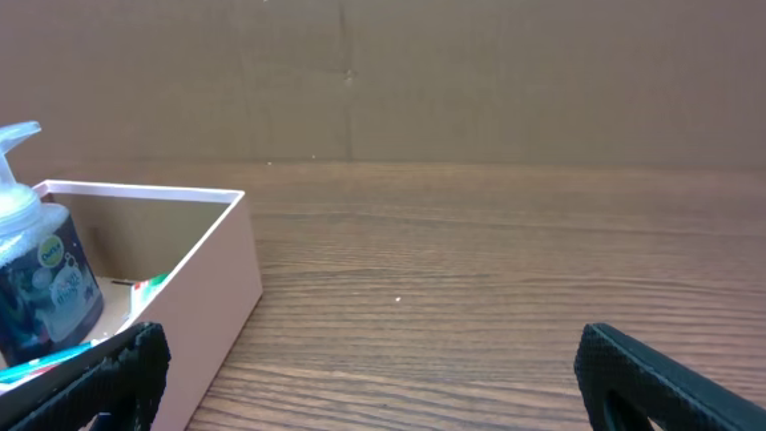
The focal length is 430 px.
<question>How far must the arm move sideways so the gripper is aligned with the bottle at (19, 266) in inches? A rough figure will do.</question>
<answer>9 in left, more or less.</answer>
<question>How much more must the gripper move forward for its fingers to be level with the bottle at (19, 266) in inches? A rough figure will do.</question>
<answer>Something like 6 in.</answer>
